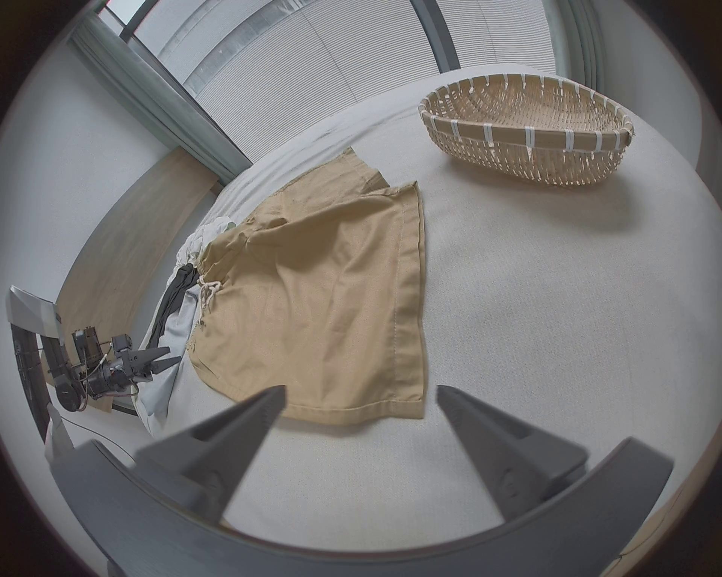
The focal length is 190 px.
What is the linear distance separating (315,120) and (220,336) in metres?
1.243

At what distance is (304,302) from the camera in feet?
0.726

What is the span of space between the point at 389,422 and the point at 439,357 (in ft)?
0.199

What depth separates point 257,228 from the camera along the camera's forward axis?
256 mm

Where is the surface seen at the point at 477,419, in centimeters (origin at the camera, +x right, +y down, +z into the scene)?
(4.5, 4.9, 5.8)

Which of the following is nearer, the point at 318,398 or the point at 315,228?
the point at 318,398

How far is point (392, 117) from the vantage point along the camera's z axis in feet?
1.303

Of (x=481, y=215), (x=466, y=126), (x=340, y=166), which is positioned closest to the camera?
(x=466, y=126)

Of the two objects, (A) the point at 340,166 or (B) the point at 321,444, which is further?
(A) the point at 340,166

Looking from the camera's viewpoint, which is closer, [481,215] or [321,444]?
[321,444]

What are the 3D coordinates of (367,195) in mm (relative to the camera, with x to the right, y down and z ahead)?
(10, -118, 232)

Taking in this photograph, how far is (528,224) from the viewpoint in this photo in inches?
5.16

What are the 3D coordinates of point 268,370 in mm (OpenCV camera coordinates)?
(-105, 93, 202)

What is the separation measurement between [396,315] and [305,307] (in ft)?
0.367

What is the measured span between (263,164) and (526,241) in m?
1.109

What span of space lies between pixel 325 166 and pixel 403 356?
423 mm

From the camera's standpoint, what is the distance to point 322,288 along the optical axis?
21.8cm

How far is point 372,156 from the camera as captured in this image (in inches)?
12.63

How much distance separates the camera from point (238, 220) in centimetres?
51.4

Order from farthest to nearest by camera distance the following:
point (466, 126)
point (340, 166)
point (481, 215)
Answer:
point (340, 166) > point (481, 215) > point (466, 126)

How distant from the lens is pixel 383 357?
14.4 cm

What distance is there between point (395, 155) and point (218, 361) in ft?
1.450

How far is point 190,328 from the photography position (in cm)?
36.9
